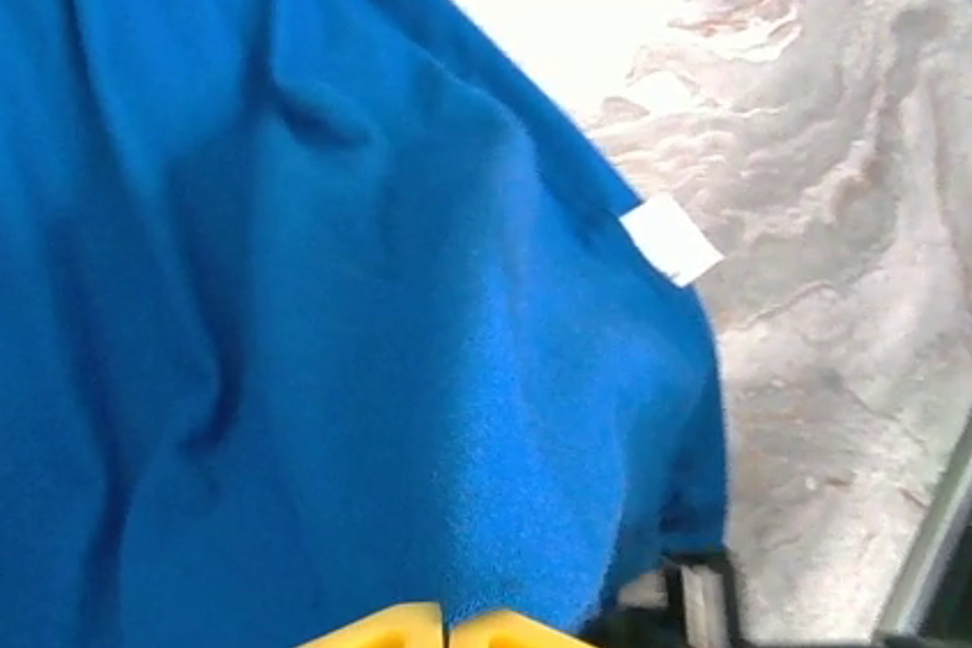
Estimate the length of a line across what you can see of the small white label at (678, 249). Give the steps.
Actual span ≈ 3.2 cm
Edges: (640, 204), (699, 275)
Span in pixels = √((699 - 640)² + (275 - 204)²) = 92 px
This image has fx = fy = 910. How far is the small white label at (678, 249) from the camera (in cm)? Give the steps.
Distance = focal length × actual span / span in pixels = 910 × 3.2 / 92 = 31.7 cm
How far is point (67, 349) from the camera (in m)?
0.256
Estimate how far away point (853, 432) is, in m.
0.371
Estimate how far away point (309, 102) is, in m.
0.284
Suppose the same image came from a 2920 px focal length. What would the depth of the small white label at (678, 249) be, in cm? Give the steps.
Distance = focal length × actual span / span in pixels = 2920 × 3.2 / 92 = 101.6 cm
